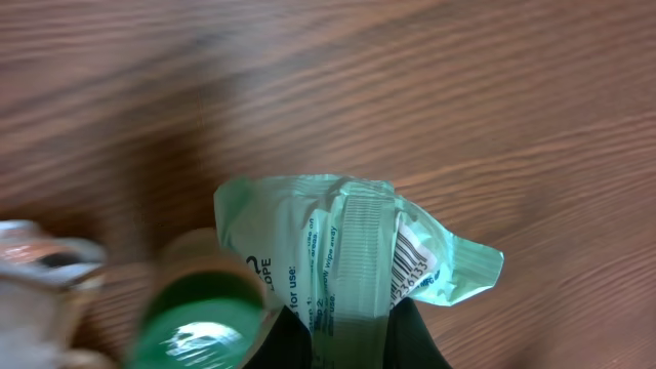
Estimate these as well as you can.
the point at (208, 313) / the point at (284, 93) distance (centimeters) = 13.5
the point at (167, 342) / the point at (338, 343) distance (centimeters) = 9.9
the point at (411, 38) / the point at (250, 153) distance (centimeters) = 13.5
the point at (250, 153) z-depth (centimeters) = 21.4
